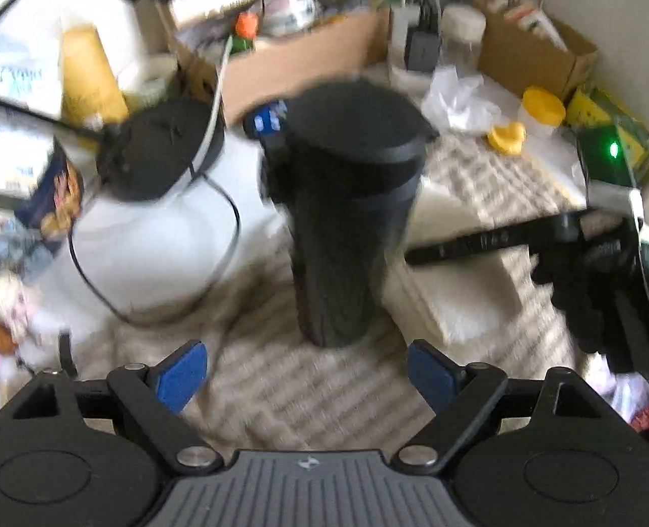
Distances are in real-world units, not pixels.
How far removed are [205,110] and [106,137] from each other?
0.429ft

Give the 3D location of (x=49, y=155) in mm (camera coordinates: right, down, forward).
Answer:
(-286, -112, 306)

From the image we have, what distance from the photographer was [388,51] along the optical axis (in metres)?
0.489

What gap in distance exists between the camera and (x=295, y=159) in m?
0.140

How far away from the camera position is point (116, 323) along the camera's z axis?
30.7 cm

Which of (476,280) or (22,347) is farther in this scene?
(22,347)

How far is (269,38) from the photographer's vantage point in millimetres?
399

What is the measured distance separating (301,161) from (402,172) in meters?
0.038

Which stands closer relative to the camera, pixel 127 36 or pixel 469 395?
pixel 469 395

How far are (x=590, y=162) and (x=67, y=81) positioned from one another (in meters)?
0.509

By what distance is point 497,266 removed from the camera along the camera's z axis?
0.258 meters

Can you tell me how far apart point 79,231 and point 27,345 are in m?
0.143

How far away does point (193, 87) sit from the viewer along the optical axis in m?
0.437

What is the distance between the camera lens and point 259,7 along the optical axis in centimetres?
38.4

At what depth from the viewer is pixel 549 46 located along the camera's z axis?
0.388m

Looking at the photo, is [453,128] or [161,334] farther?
[453,128]

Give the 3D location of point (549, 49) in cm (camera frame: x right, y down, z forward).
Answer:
(31.5, -29.1, 39.1)
